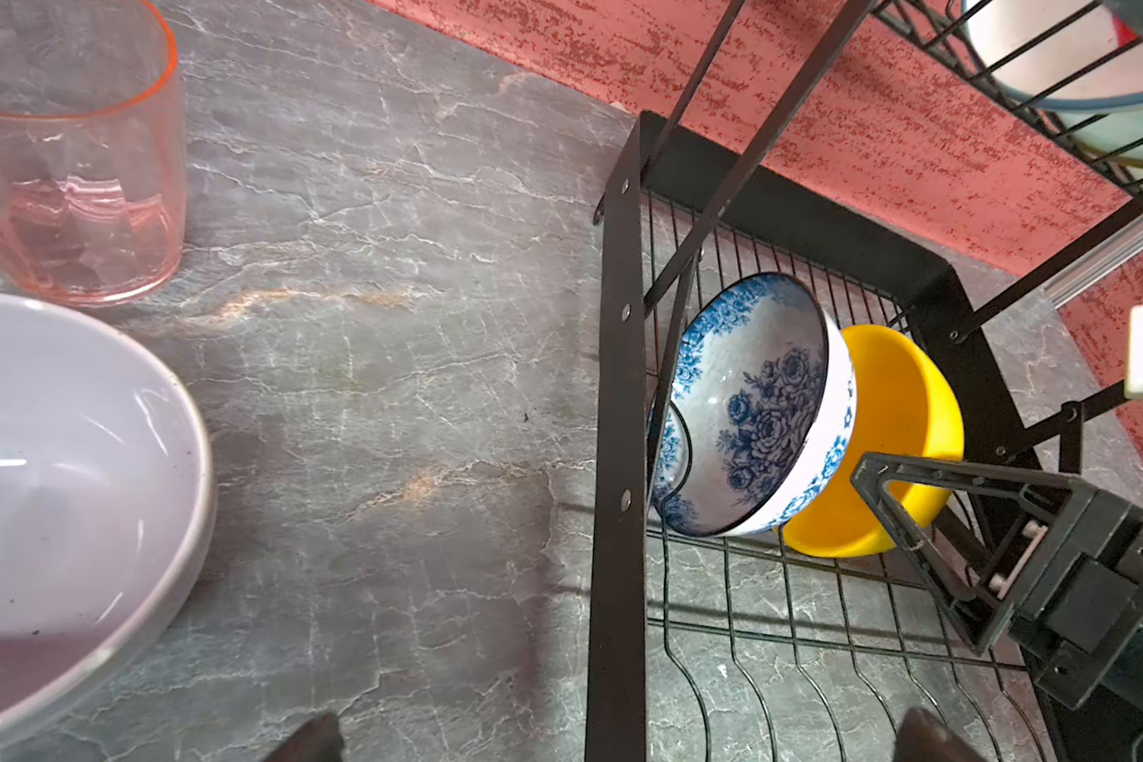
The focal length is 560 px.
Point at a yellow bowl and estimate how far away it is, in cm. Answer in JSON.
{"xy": [909, 416], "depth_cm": 24.3}
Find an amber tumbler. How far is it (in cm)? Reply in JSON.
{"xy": [56, 184], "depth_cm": 17.7}
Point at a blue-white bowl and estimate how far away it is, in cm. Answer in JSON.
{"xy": [759, 419], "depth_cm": 29.5}
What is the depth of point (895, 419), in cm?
24.8
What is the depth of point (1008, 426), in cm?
37.0
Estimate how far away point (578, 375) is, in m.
0.319
